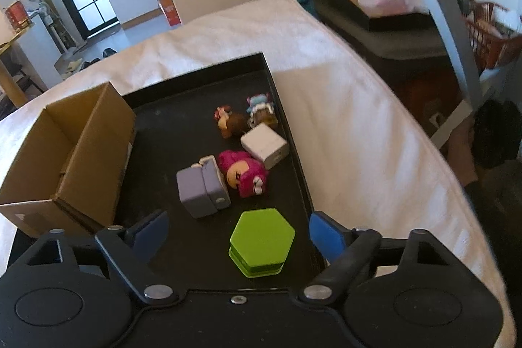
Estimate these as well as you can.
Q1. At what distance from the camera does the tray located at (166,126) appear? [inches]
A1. Close to 15.8 inches.

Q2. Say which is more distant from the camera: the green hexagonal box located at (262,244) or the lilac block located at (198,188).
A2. The lilac block lies farther out.

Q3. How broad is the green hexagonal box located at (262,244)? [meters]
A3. 0.047 meters or so.

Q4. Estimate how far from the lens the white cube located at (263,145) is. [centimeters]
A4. 30.3 centimeters, roughly.

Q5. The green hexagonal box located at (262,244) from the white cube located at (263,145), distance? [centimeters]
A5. 13.0 centimeters or so.

